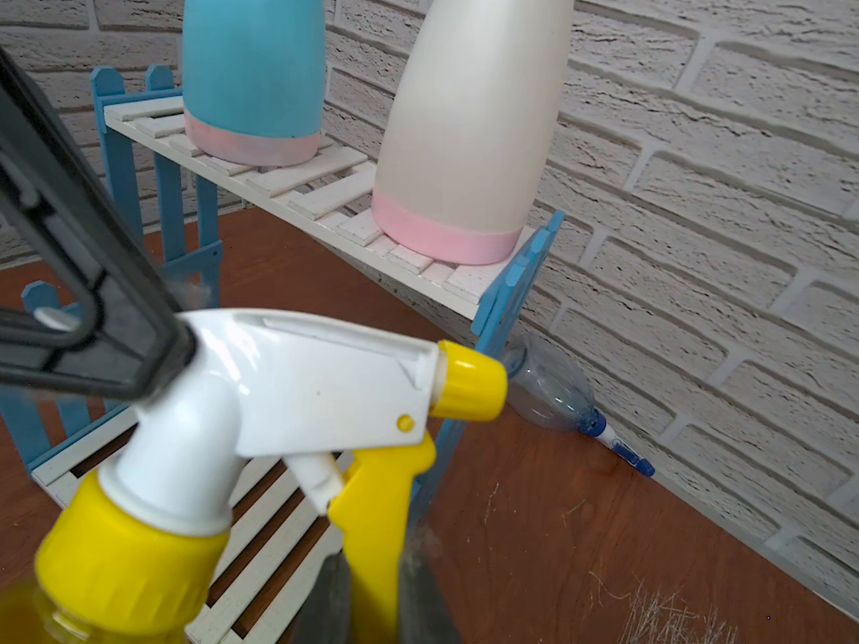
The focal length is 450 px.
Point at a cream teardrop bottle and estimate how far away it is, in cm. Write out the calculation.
Pixel: (464, 151)
Edges: (404, 73), (556, 112)
Apparent span = sqrt((556 - 404)^2 + (112 - 73)^2) = 157 px
Actual span: about 7.4 cm
Distance = focal length * actual span / apparent span = 450 * 7.4 / 157 = 21.2 cm
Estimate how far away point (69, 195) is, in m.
0.079
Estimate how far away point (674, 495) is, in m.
0.524
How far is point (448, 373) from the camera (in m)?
0.105
